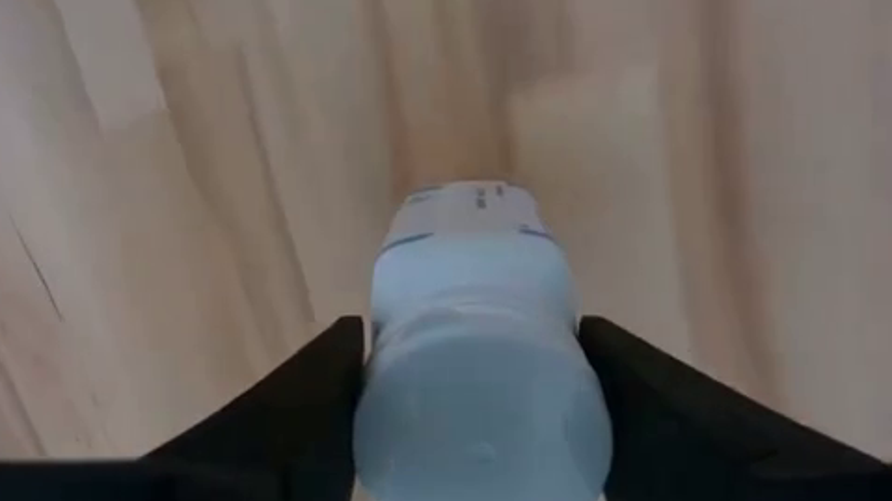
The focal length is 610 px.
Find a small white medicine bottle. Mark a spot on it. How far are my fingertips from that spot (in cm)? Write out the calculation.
Where the fingertips would meet: pixel (478, 351), depth ~ 11.0 cm
Small white medicine bottle: pixel (475, 380), depth ~ 7.9 cm
Ahead = object depth - fingertip depth = 7.9 - 11.0 = -3.1 cm
Right of the fingertips ~ -0.3 cm
Down from the fingertips ~ -0.2 cm
Distance = sqrt(ahead**2 + right**2 + down**2) = sqrt((-3.1)**2 + (-0.3)**2 + (-0.2)**2) = 3.1 cm
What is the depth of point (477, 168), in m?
0.176
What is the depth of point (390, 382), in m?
0.080
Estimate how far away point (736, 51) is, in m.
0.162
